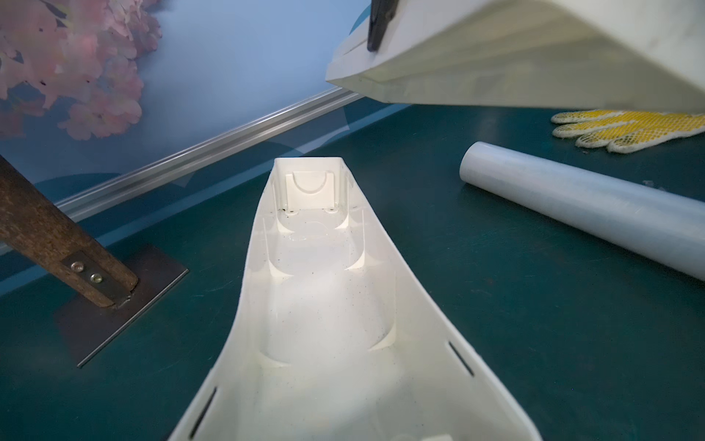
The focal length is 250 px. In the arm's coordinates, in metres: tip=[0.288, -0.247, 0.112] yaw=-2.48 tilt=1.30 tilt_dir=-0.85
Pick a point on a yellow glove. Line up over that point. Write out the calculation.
Yellow glove: at (622, 131)
Going straight down, the gripper lands at: (382, 433)
Gap right in the picture ≈ 0.318 m
Gap up in the picture ≈ 0.259 m
Picture right, in the arm's axes = (cos(yaw), sin(yaw)) = (cos(-2.48), sin(-2.48)) = (-0.789, -0.614)
Picture up, in the arm's axes = (-sin(yaw), cos(yaw)) = (0.614, -0.789)
Move = gap right * picture right + gap up * picture up = 0.318 * (-0.789, -0.614) + 0.259 * (0.614, -0.789) = (-0.092, -0.400) m
Goal = tip + move = (0.288, -0.247) + (-0.092, -0.400) = (0.196, -0.647) m
Length of the move = sqrt((-0.092)^2 + (-0.400)^2) = 0.410 m
Lined up already (within 0.02 m)? 0.410 >= 0.02, so no
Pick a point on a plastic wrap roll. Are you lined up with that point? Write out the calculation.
Plastic wrap roll: at (508, 170)
Going straight down, the gripper lands at: (382, 433)
Gap right in the picture ≈ 0.160 m
Gap up in the picture ≈ 0.200 m
Picture right, in the arm's axes = (cos(yaw), sin(yaw)) = (cos(-2.48), sin(-2.48)) = (-0.789, -0.614)
Picture up, in the arm's axes = (-sin(yaw), cos(yaw)) = (0.614, -0.789)
Move = gap right * picture right + gap up * picture up = 0.160 * (-0.789, -0.614) + 0.200 * (0.614, -0.789) = (-0.003, -0.256) m
Goal = tip + move = (0.288, -0.247) + (-0.003, -0.256) = (0.285, -0.503) m
Length of the move = sqrt((-0.003)^2 + (-0.256)^2) = 0.256 m
Lined up (within 0.02 m)? 0.256 >= 0.02, so no
